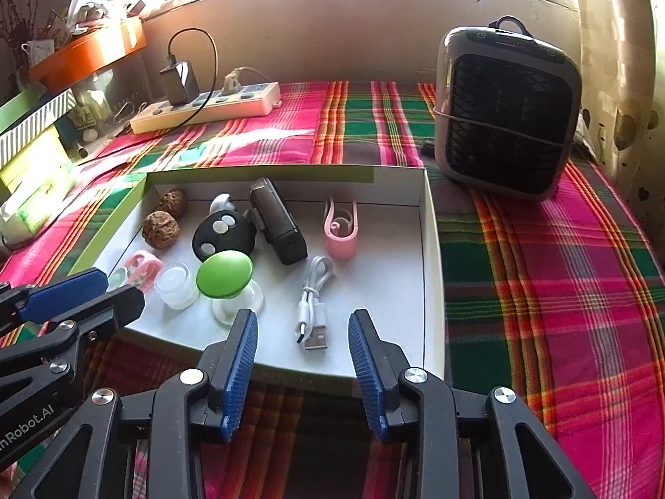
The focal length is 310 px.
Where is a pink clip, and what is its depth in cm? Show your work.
Pixel: (339, 223)
Edge pixels: (324, 228), (358, 228)
Apparent span = 358 - 324 = 34 px
True span ≈ 2.3 cm
Depth = focal length · true span / apparent span = 310 · 2.3 / 34 = 21.0 cm
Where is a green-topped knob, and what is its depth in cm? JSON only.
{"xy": [226, 272], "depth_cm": 16.2}
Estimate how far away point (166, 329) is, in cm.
17.7
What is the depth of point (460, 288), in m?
0.168
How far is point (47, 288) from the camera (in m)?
0.117
